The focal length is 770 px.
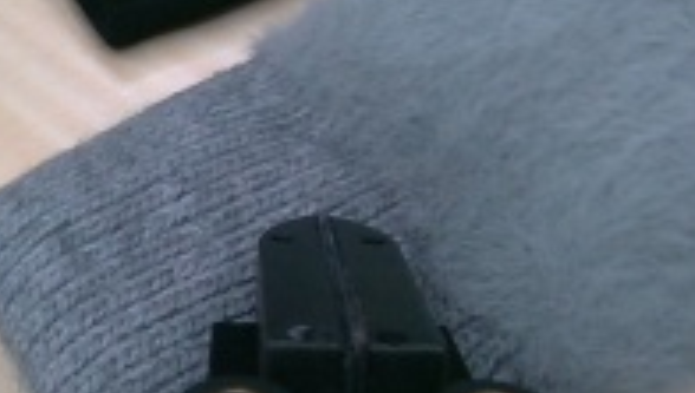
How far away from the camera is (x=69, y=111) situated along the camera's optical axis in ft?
0.511

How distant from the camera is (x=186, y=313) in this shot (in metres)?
0.100

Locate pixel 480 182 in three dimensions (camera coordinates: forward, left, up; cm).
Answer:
(12.0, -1.9, 0.2)

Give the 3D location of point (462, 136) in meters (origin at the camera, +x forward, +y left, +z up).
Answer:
(0.123, -0.017, 0.009)

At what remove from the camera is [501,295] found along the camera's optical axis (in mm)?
111

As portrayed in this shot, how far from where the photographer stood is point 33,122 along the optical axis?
0.154 meters

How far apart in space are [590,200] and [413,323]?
4.4cm

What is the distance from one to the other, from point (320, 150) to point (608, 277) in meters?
0.047

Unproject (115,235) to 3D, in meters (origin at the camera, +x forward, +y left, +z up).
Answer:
(0.108, 0.033, -0.006)

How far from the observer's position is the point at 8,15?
165mm

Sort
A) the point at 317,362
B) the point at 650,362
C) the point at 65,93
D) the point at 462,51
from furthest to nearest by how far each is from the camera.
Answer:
the point at 65,93, the point at 462,51, the point at 650,362, the point at 317,362

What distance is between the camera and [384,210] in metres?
0.121

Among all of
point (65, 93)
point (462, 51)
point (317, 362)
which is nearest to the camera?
point (317, 362)

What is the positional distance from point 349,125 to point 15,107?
0.074 metres

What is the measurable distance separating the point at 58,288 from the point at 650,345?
8.0 centimetres

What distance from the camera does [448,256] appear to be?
116 millimetres

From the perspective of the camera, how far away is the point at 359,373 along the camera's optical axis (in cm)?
7.6

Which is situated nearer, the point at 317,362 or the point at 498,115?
the point at 317,362

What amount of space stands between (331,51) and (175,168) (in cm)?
3.8

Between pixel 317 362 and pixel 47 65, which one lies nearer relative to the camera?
pixel 317 362

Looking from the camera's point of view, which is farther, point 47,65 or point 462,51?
point 47,65

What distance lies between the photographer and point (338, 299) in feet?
0.278
